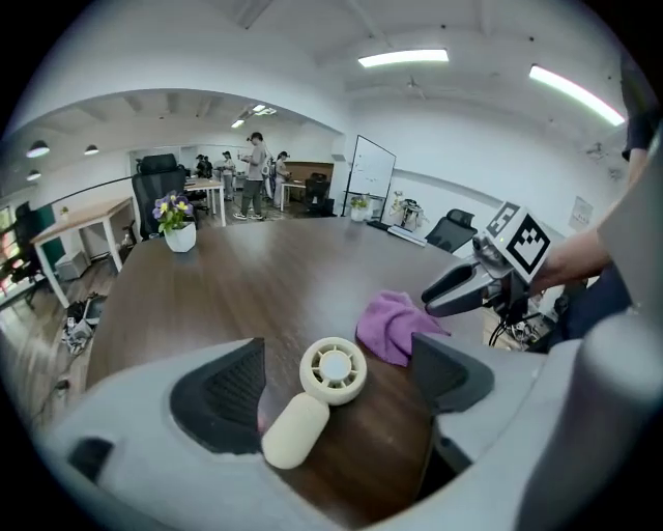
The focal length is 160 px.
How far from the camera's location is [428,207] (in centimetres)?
278.5

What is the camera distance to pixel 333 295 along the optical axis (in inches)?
12.33

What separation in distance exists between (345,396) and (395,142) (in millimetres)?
3851

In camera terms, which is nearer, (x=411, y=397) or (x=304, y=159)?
(x=411, y=397)

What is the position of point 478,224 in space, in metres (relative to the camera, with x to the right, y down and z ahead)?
(2.570, -0.691, 2.236)

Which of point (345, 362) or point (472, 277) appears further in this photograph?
point (472, 277)

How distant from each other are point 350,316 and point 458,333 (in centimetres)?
23.3

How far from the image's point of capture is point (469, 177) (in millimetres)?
2064

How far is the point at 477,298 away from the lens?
0.162 meters

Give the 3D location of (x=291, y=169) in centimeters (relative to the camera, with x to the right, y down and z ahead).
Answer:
(-154.1, -317.9, 478.9)

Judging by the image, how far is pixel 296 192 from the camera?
15.234 feet

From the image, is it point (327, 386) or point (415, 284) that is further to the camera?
point (415, 284)

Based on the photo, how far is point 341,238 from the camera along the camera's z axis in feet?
2.033

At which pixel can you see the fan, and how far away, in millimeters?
(335, 370), 144 millimeters

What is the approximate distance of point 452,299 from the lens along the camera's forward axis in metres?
0.182

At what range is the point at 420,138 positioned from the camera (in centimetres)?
235.5

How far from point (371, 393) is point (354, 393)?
0.152 feet

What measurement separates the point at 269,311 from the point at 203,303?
0.123 meters
